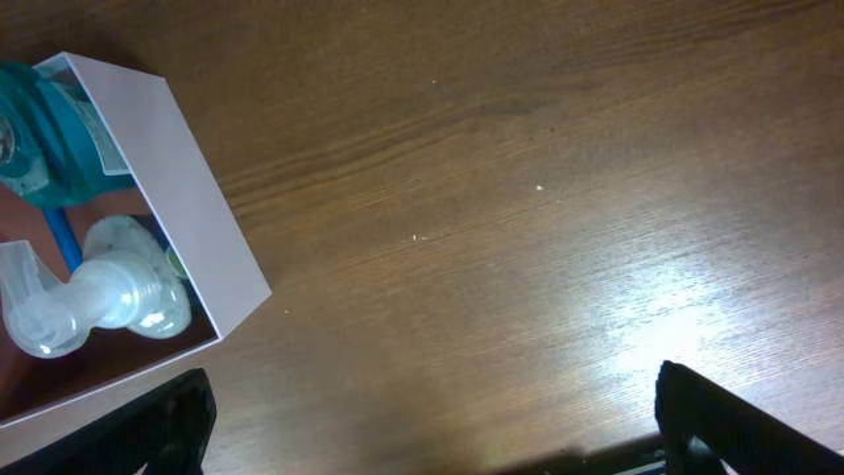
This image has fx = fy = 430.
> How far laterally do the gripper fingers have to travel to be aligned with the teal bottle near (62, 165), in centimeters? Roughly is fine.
left by 19 centimeters
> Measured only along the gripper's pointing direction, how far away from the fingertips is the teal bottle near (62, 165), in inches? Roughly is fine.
6 inches
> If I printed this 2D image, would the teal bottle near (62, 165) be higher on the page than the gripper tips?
yes
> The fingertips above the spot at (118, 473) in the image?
yes
